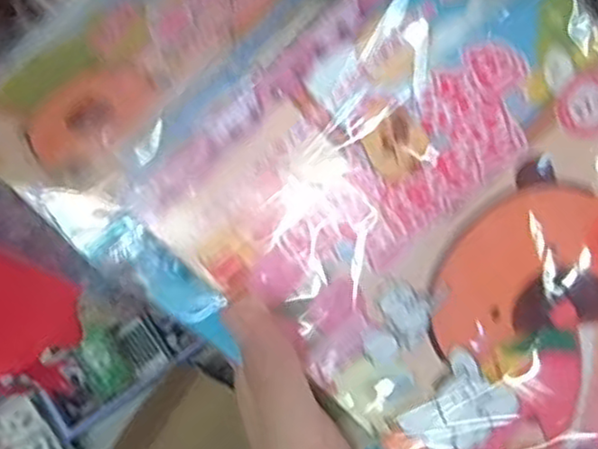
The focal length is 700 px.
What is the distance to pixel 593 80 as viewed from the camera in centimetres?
19.7

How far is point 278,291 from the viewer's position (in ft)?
0.720

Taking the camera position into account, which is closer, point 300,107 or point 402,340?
point 300,107

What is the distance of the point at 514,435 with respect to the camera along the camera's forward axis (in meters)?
0.229

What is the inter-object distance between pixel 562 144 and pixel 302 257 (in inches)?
3.40

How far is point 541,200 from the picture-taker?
0.685 ft

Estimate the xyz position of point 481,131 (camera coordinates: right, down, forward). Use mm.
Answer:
(55, -28, 203)

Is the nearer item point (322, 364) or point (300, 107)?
point (300, 107)

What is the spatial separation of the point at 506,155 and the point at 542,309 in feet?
0.170

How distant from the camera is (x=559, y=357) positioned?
0.221m

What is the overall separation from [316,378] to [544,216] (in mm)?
88

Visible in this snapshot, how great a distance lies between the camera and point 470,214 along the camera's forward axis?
21.1cm

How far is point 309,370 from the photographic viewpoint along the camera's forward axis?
22.7cm

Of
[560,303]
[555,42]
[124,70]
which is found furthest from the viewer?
[560,303]

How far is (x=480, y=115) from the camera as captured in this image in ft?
0.660

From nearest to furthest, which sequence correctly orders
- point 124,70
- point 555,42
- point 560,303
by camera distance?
point 124,70 → point 555,42 → point 560,303

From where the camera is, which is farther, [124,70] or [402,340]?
[402,340]

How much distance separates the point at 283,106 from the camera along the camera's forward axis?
0.657 feet

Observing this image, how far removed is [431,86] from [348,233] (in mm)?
51

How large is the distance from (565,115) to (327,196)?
7.6 cm

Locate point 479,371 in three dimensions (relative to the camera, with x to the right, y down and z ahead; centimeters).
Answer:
(5.8, 4.7, 22.4)

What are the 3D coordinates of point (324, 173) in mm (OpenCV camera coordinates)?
(8, -15, 207)

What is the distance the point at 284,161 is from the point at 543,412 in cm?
11.8
